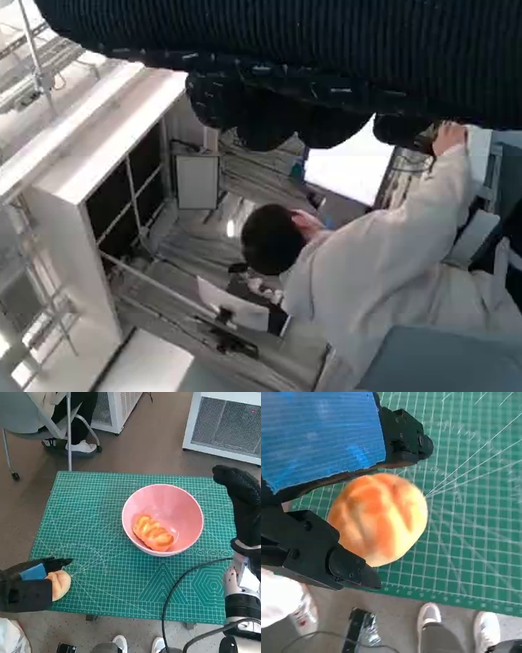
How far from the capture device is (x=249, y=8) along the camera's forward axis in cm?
7.1

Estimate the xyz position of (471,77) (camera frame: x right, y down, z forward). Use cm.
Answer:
(2.8, -1.6, 6.5)

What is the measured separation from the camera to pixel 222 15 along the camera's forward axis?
0.073 m

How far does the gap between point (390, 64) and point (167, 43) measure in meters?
0.036

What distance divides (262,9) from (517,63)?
0.035 metres

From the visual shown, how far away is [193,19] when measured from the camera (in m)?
0.075

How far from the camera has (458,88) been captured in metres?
0.066

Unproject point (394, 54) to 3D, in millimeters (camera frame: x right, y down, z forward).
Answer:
(18, -19, 66)

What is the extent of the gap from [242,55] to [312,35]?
0.012m

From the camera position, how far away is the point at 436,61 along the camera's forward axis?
6.5 cm

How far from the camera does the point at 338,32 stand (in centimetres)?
6.7

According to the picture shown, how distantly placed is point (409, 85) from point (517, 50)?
0.55 inches

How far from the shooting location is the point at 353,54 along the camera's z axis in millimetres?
69

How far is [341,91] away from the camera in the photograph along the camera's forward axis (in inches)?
2.92

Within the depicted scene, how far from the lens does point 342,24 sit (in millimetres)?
67

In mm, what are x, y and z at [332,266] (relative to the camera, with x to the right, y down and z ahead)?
(162, 160, 1115)
